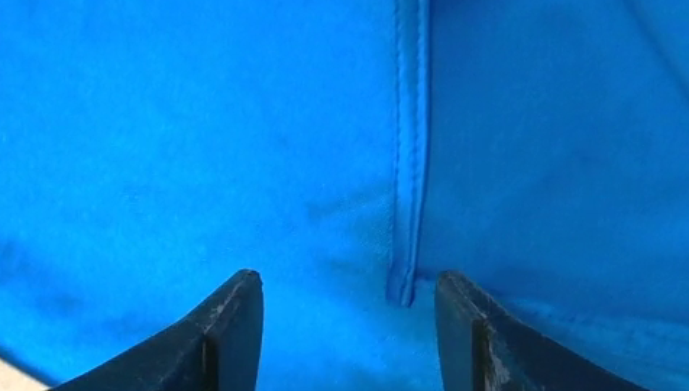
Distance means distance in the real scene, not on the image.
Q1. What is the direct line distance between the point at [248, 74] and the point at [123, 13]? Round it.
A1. approx 4 cm

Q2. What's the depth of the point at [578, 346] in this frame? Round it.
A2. 16 cm from the camera.

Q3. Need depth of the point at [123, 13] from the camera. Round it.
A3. That's 19 cm.

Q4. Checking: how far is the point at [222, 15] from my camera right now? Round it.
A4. Maybe 18 cm.

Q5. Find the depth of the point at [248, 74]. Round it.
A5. 18 cm, roughly.

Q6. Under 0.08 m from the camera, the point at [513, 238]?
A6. No.

